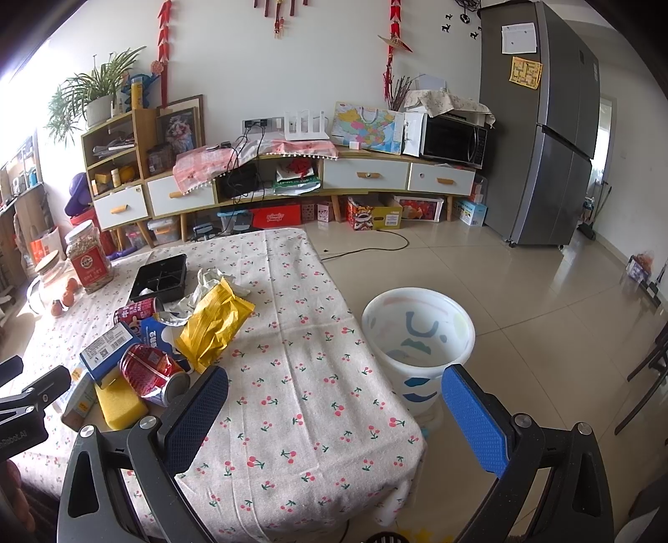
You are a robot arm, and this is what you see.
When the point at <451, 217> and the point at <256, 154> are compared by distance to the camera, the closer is the point at <256, 154>.
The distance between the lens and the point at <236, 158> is 1033 mm.
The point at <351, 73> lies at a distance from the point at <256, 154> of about 766 mm.
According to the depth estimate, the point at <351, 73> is 1069 mm from the camera.
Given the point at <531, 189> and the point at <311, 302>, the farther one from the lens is the point at <531, 189>.
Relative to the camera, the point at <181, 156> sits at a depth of 1042 mm.
